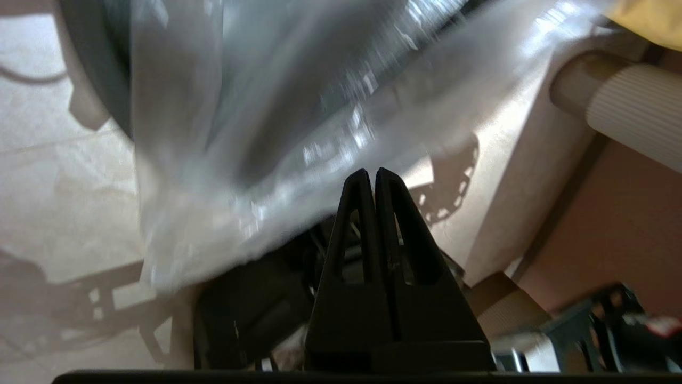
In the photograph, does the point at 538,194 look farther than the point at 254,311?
Yes

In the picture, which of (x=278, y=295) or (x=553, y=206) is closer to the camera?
(x=278, y=295)

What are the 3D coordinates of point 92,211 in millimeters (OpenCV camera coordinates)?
(-344, 21, 475)

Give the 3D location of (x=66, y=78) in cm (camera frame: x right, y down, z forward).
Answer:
(-29.8, -12.7, 37.3)

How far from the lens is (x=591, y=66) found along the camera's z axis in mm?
790

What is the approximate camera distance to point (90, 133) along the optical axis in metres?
0.42

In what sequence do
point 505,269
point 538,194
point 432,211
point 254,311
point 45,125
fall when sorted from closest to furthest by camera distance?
point 45,125
point 254,311
point 432,211
point 538,194
point 505,269

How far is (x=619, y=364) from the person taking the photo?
1.606 ft

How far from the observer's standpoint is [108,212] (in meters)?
0.49

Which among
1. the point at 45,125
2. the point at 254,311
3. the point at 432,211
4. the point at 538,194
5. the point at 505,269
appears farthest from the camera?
the point at 505,269

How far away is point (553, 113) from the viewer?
0.91m

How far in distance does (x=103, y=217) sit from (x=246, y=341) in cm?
26.9

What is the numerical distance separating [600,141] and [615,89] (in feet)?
1.25

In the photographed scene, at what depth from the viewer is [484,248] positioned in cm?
120.0

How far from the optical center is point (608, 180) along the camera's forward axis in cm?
106.5

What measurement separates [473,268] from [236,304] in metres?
0.98

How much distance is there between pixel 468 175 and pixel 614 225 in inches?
23.12

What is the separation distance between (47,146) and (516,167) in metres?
1.01

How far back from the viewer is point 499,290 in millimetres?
1340

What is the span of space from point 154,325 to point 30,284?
22.7cm

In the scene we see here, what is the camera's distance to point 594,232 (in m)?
1.14

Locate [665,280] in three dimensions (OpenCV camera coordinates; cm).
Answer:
(94.0, 24.6, 99.9)

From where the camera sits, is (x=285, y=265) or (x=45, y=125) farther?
(x=285, y=265)
